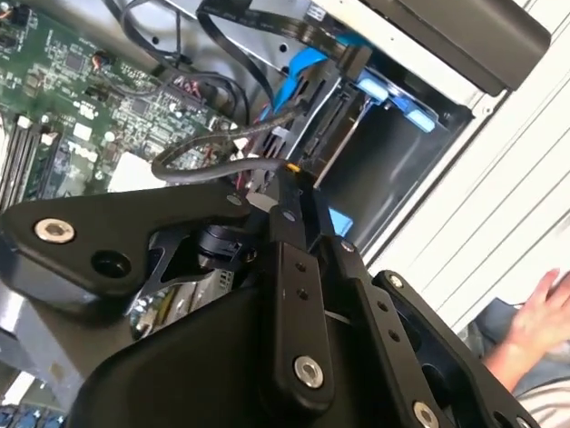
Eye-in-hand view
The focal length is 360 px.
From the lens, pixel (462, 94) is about 17.3 cm away.
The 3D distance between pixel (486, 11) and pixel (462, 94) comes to 3.6 cm.
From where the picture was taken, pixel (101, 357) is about 6.2 cm away.
